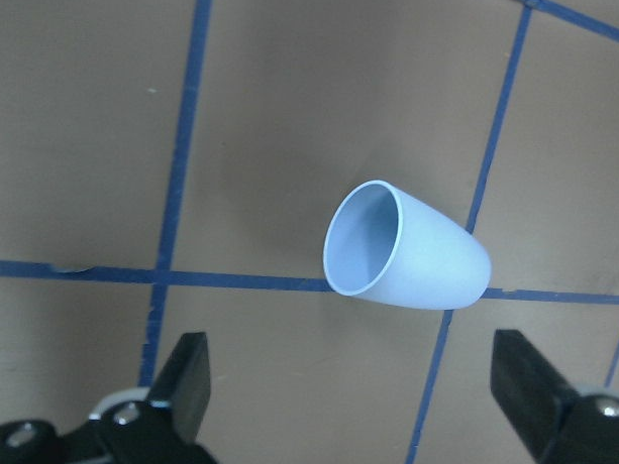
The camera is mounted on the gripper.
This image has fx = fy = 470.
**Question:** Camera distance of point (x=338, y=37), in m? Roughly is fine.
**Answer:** 0.32

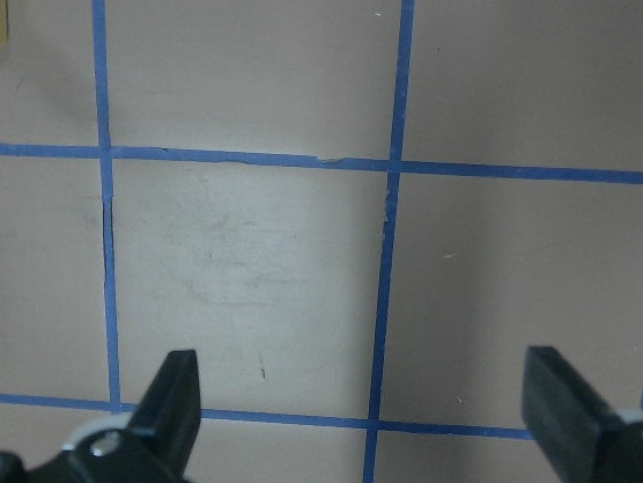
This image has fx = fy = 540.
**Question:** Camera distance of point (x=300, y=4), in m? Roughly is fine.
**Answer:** 0.41

